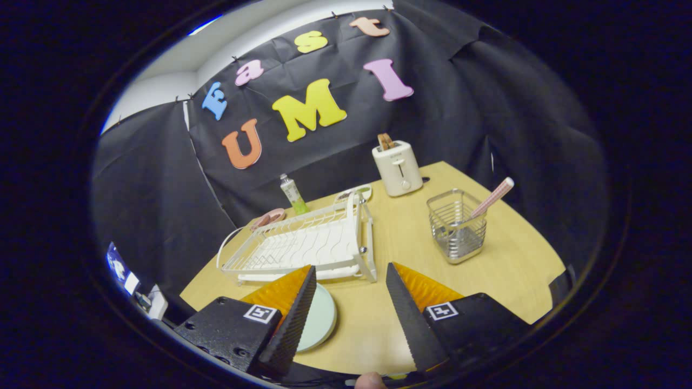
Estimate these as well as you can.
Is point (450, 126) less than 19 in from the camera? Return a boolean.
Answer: false
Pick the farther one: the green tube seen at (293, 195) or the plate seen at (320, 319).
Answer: The green tube sits farther back.
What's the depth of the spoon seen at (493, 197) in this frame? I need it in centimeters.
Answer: Maybe 17.1 cm.
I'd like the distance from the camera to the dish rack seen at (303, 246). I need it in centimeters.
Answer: About 45.2 cm from the camera.
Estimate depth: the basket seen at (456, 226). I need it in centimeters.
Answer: Looks like 19.8 cm.
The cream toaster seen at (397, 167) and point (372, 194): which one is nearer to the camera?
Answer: The cream toaster seen at (397, 167) is in front.
